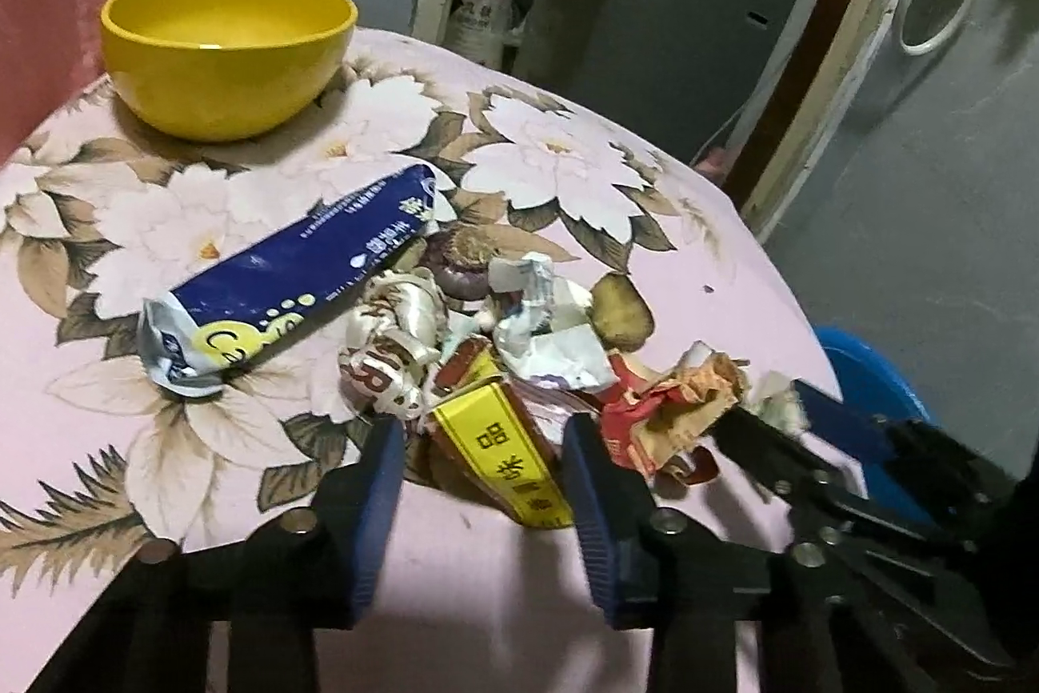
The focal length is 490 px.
- Which is physically smaller: the yellow bowl at (215, 54), or the yellow strip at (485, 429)?
- The yellow strip.
- From the viewpoint of the camera, is the yellow strip to the right or left of the yellow bowl at (215, 54)?
- Right.
- Vertically in the frame, which direction is the yellow bowl at (215, 54) from the blue snack wrapper: down or up?
- Up.
- right or left: where does the blue snack wrapper have to go to get to the yellow strip?
- Right.
- Toward the yellow strip, does the yellow bowl at (215, 54) need to move up or down in the image?
- Down.
